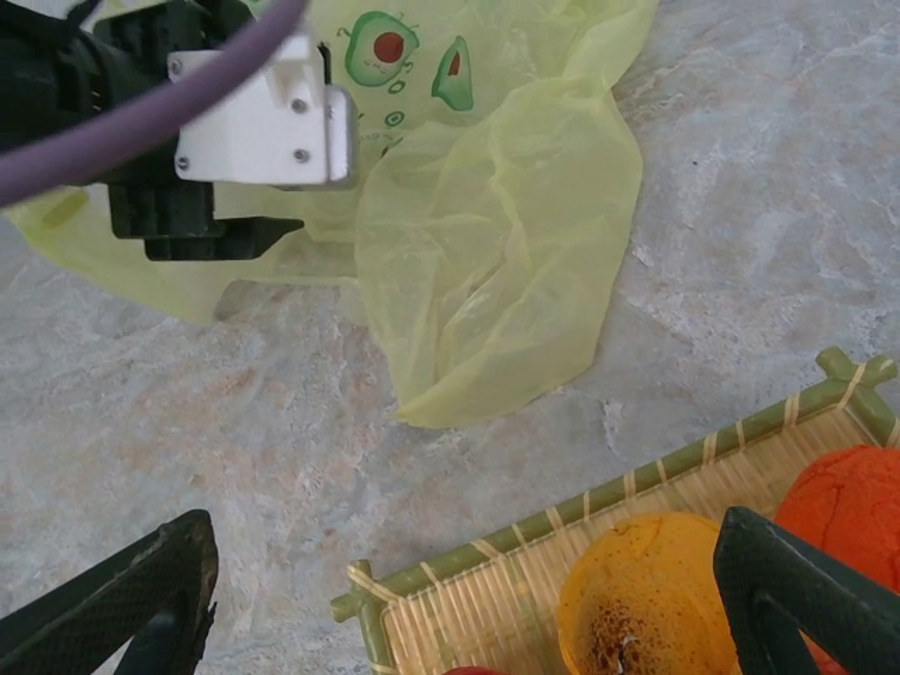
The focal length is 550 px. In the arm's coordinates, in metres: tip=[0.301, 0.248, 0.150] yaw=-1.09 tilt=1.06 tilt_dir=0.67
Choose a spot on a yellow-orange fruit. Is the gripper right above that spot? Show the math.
Yellow-orange fruit: pixel (640, 596)
Going straight down, the gripper lands at: (563, 609)
Gap right in the image ≈ 0.025 m
Gap up in the image ≈ -0.002 m
Image right, in the arm's axes = (cos(yaw), sin(yaw)) = (cos(-1.09), sin(-1.09)) = (0.462, -0.887)
Image up, in the arm's axes = (-sin(yaw), cos(yaw)) = (0.887, 0.462)
Move = gap right × image right + gap up × image up = 0.025 × (0.462, -0.887) + (-0.002) × (0.887, 0.462) = (0.010, -0.023) m
New position = tip + move = (0.301, 0.248) + (0.010, -0.023) = (0.311, 0.225) m
Distance to move = √(0.010² + (-0.023)²) = 0.025 m
Lined up (within 0.02 m)? 0.025 ≥ 0.02, so no
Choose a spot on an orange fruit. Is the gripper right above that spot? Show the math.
Orange fruit: pixel (858, 512)
Going straight down, the gripper lands at: (563, 609)
Gap right in the image ≈ 0.084 m
Gap up in the image ≈ 0.018 m
Image right, in the arm's axes = (cos(yaw), sin(yaw)) = (cos(-1.09), sin(-1.09)) = (0.462, -0.887)
Image up, in the arm's axes = (-sin(yaw), cos(yaw)) = (0.887, 0.462)
Move = gap right × image right + gap up × image up = 0.084 × (0.462, -0.887) + 0.018 × (0.887, 0.462) = (0.055, -0.066) m
New position = tip + move = (0.301, 0.248) + (0.055, -0.066) = (0.356, 0.182) m
Distance to move = √(0.055² + (-0.066)²) = 0.086 m
Lined up (within 0.02 m)? 0.086 ≥ 0.02, so no
